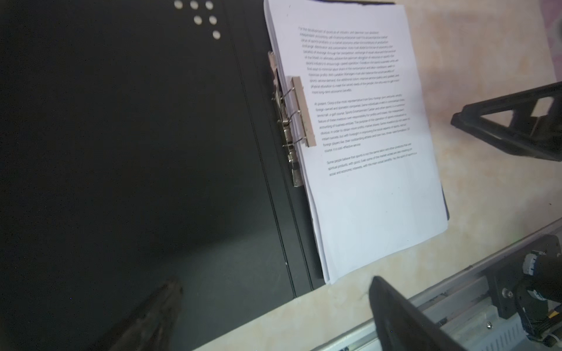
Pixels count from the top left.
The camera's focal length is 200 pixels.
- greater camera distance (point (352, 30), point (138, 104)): point (352, 30)
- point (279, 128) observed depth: 21.1 cm
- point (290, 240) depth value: 20.6 cm
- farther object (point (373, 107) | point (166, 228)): point (373, 107)
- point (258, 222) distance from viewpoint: 19.7 cm
